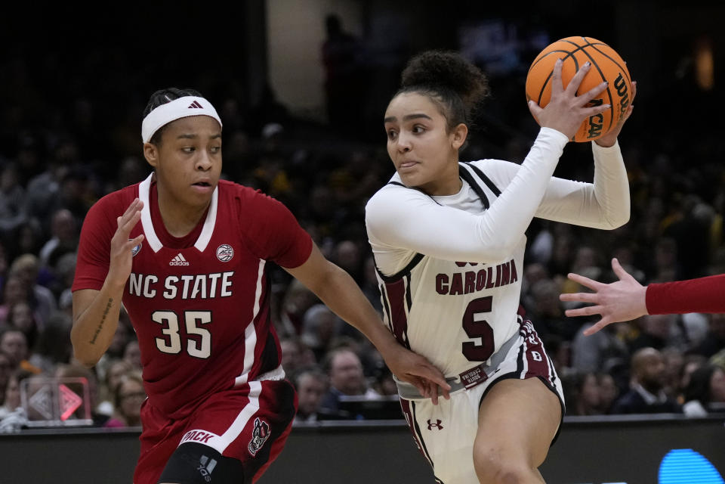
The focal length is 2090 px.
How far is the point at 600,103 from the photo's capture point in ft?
25.0

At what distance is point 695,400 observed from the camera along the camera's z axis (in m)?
14.6

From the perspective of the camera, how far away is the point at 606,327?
1809cm

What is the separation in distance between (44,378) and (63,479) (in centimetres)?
205

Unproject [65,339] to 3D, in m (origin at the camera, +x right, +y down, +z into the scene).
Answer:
(-2.29, 0.75, 16.14)

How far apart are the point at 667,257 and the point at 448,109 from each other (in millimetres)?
13919

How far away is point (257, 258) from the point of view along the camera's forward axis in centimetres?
819

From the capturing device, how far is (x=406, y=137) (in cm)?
783

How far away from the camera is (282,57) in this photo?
118 feet

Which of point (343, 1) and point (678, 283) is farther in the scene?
point (343, 1)

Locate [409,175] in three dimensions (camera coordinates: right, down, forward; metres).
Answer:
(0.18, -0.25, 7.87)

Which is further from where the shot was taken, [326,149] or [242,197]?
[326,149]

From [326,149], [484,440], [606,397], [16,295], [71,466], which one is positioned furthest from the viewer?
[326,149]

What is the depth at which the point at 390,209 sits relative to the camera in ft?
25.2

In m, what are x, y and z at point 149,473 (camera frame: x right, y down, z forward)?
(-0.82, 0.89, 8.10)

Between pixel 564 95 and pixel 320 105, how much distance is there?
2853 cm

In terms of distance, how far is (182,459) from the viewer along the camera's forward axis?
24.4 ft

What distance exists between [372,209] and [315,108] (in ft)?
92.2

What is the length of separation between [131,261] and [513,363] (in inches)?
60.5

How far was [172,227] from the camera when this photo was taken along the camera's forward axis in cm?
809

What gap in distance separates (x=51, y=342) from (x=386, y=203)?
8.92 metres

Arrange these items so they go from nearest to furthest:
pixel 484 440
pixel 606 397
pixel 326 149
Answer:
pixel 484 440 < pixel 606 397 < pixel 326 149

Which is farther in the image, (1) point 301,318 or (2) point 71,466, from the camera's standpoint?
(1) point 301,318
